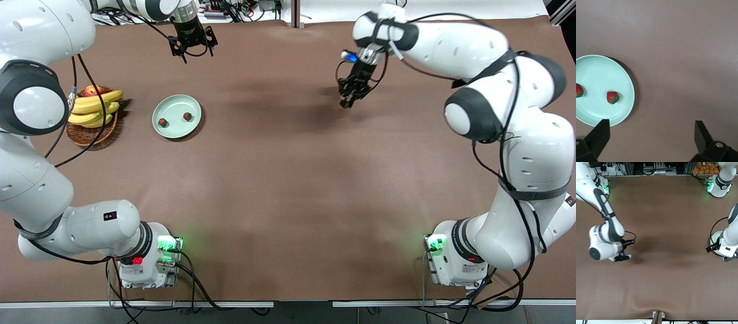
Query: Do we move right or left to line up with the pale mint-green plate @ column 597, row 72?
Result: left
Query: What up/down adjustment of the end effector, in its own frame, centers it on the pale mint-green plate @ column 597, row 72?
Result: 5 centimetres up
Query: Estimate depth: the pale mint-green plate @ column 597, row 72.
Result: 38 centimetres
